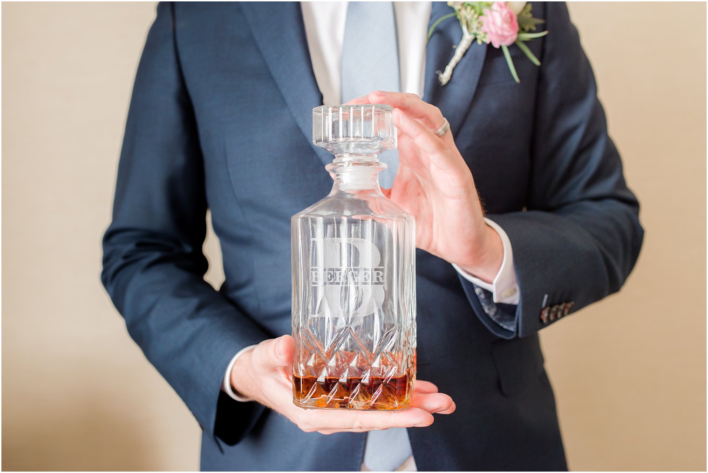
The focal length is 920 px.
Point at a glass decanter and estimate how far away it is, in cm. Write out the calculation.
Location: (353, 275)
Edge pixels: (353, 105), (353, 408)
Span in pixels = 408 - 105 = 303 px
Actual span: about 23.2 cm
Distance = focal length * actual span / span in pixels = 920 * 23.2 / 303 = 70.4 cm
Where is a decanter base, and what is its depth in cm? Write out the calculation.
Location: (353, 393)
Edge pixels: (292, 392), (411, 393)
Span in pixels = sqrt((411 - 292)^2 + (393 - 392)^2) = 119 px
Actual span: about 9.0 cm
Distance = focal length * actual span / span in pixels = 920 * 9.0 / 119 = 69.6 cm
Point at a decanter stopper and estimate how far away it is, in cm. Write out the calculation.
Location: (354, 129)
Edge pixels: (312, 127), (395, 130)
Span in pixels = sqrt((395 - 312)^2 + (130 - 127)^2) = 83 px
Actual span: about 6.2 cm
Distance = focal length * actual span / span in pixels = 920 * 6.2 / 83 = 68.7 cm
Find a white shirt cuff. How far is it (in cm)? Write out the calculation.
Location: (504, 275)
Edge pixels: (493, 222), (501, 303)
Span in pixels = sqrt((501 - 493)^2 + (303 - 222)^2) = 81 px
Actual span: about 7.6 cm
Distance = focal length * actual span / span in pixels = 920 * 7.6 / 81 = 86.3 cm
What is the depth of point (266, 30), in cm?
92.2
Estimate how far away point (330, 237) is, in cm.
69.5
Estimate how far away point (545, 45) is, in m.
0.965
